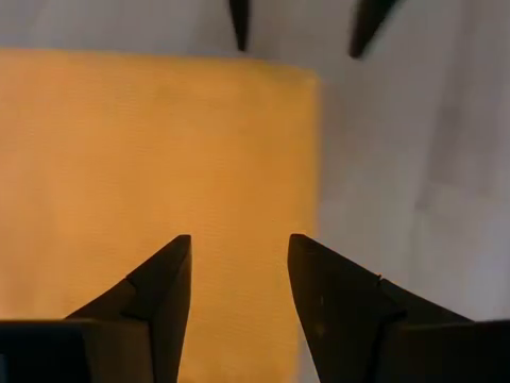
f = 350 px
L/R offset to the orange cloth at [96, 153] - left by 6.7 centimetres
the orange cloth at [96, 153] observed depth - 17.7 centimetres
